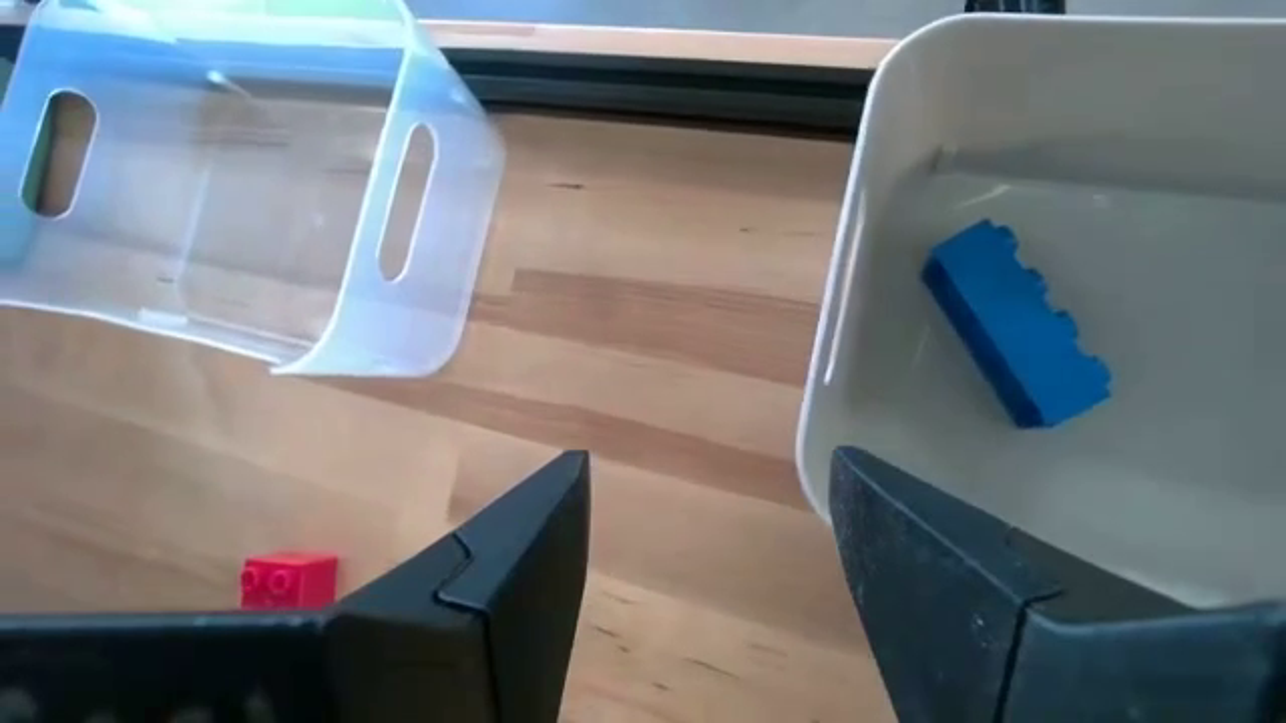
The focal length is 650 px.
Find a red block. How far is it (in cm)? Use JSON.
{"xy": [288, 579], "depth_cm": 27.1}
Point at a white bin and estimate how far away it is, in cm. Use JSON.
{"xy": [1082, 129], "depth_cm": 19.7}
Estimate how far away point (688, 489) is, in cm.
25.1
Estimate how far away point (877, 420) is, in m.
0.237
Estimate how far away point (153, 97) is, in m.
0.347
